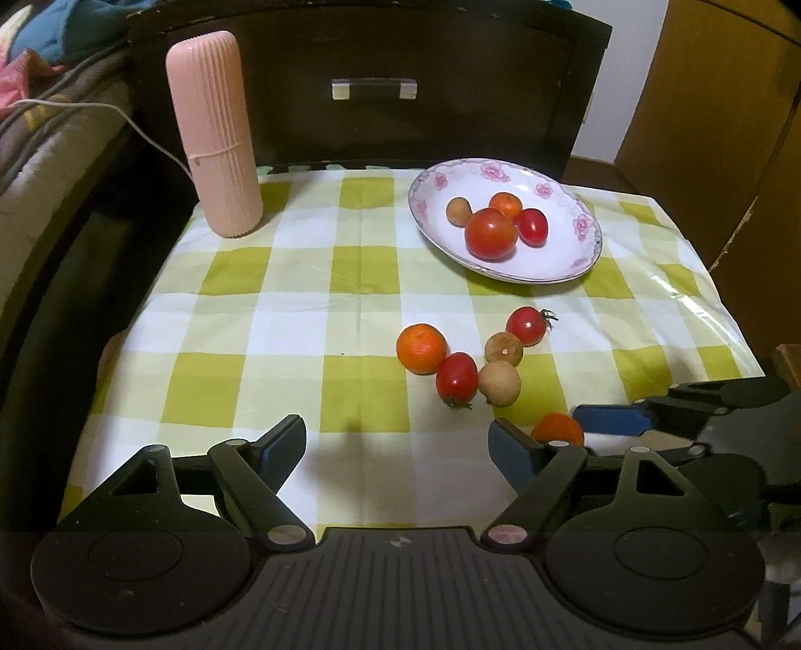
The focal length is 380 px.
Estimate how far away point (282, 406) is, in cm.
22.8
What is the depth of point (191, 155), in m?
0.241
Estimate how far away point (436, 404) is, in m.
0.239
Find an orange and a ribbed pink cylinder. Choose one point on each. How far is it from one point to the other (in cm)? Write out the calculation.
Orange: pixel (421, 348), depth ≈ 23.4 cm
Ribbed pink cylinder: pixel (204, 66), depth ≈ 18.5 cm
Difference in the image plane ≈ 24.8 cm
Depth difference = 23.4 − 18.5 = 4.9 cm
Distance = √(difference in the image plane² + depth difference²) = √(24.8² + 4.9²) = 25.3 cm
